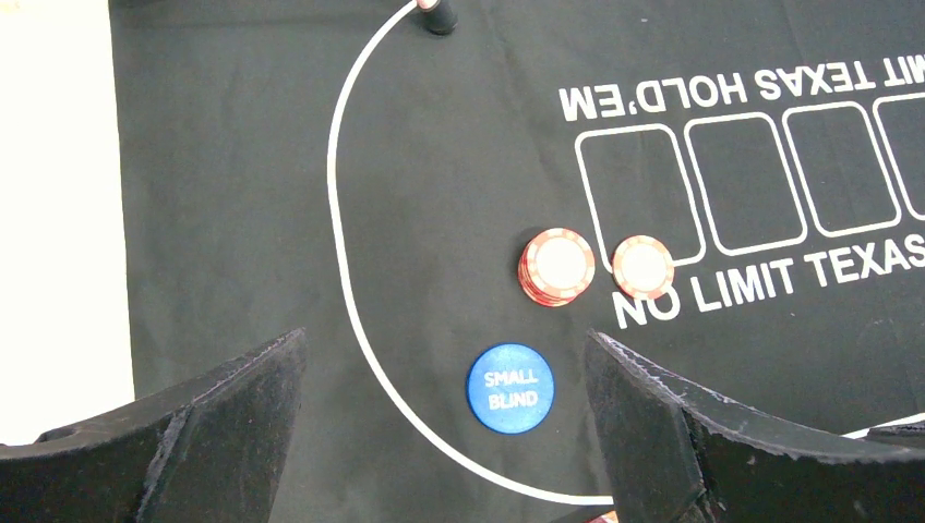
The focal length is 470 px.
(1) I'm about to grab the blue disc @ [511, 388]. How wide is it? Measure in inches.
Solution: 1.9 inches
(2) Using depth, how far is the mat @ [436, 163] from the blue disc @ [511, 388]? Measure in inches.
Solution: 5.4 inches
